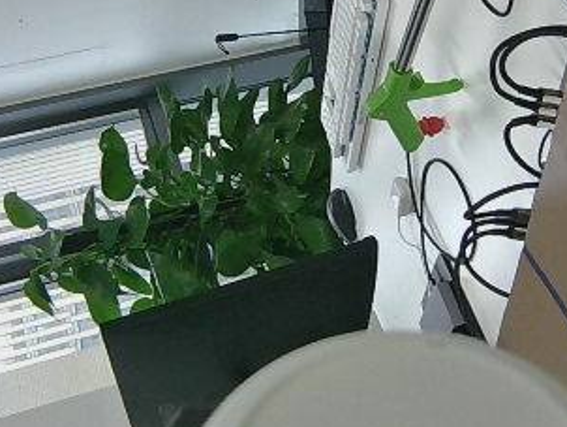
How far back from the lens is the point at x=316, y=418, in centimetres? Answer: 12.5 centimetres
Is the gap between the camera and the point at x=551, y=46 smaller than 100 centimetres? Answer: Yes
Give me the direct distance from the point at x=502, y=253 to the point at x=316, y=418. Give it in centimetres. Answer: 83.0 centimetres
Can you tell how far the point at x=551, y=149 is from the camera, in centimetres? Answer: 66.7 centimetres
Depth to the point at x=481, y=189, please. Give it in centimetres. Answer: 100.1 centimetres
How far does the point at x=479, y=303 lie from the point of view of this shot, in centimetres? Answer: 105.8 centimetres
